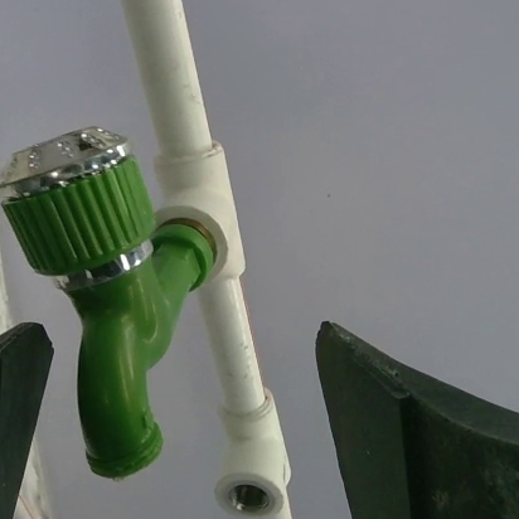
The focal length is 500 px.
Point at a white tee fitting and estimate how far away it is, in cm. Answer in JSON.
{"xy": [250, 490], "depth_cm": 27.2}
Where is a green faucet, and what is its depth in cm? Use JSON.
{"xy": [76, 203], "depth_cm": 11.7}
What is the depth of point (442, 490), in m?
0.067
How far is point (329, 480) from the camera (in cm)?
69.4
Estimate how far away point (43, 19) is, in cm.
72.4
